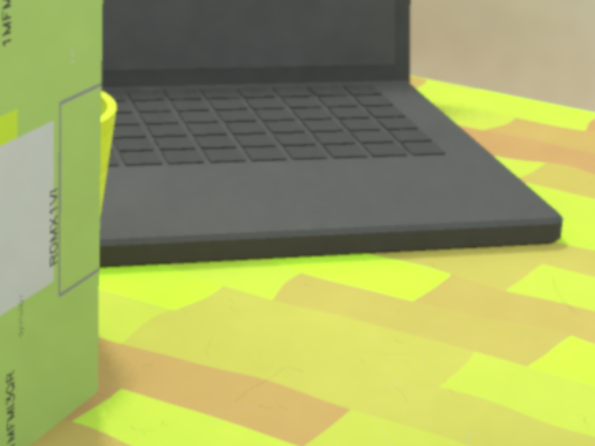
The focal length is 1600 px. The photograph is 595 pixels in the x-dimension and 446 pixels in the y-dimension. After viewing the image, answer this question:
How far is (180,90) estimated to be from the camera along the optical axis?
0.809 m

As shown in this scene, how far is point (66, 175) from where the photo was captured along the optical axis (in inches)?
18.82

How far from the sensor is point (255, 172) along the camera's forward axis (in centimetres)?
70.2

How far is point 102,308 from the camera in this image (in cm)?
58.8

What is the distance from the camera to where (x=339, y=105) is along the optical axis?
0.800 m

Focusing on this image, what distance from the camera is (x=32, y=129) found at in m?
0.455

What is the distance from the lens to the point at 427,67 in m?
1.011
